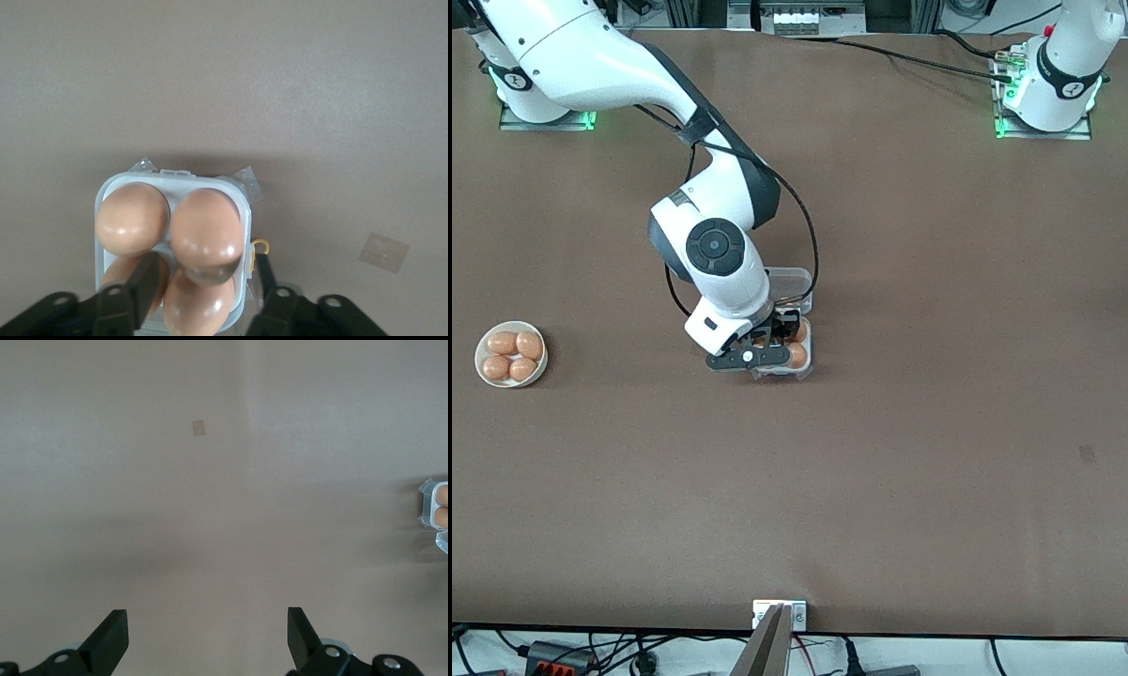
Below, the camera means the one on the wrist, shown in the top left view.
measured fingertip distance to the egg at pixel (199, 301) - 22 mm
